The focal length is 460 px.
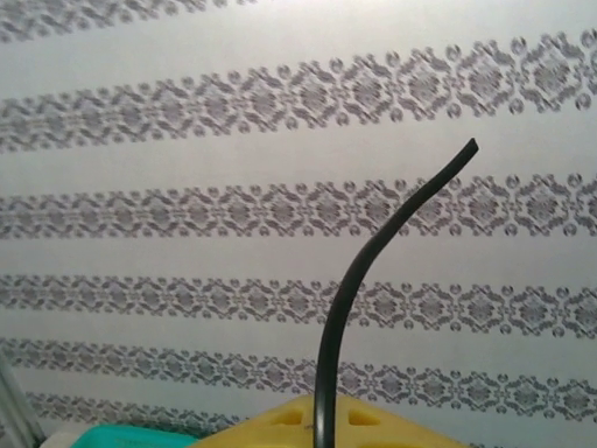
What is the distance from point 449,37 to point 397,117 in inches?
3.57

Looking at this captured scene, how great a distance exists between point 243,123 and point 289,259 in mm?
182

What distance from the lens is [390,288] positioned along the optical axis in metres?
0.575

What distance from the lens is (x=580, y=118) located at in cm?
43.2

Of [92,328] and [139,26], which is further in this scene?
[92,328]

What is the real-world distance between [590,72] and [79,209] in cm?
65.2

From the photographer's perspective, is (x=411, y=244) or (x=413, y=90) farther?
(x=411, y=244)

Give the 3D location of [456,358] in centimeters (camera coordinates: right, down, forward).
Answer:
(20.8, 17.7, 58.5)

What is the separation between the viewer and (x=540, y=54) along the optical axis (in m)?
0.423

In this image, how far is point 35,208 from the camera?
701mm

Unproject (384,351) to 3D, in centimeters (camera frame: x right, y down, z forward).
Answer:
(11.7, 17.5, 61.6)

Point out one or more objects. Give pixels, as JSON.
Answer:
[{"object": "black cable", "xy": [349, 299]}]

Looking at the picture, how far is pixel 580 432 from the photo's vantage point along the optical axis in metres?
0.570

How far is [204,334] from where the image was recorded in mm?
706

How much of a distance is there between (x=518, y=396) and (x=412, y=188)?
319 millimetres

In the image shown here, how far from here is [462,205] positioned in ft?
1.650

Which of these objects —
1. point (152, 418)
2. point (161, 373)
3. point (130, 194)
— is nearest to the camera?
point (130, 194)

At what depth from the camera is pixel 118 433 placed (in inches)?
30.44
